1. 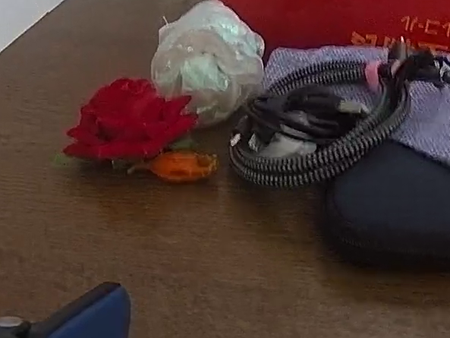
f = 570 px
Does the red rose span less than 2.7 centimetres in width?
no
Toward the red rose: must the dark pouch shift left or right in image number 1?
left
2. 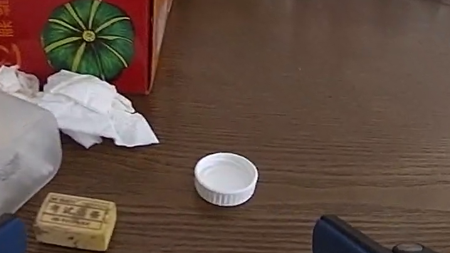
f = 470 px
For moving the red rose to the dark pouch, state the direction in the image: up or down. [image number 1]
down
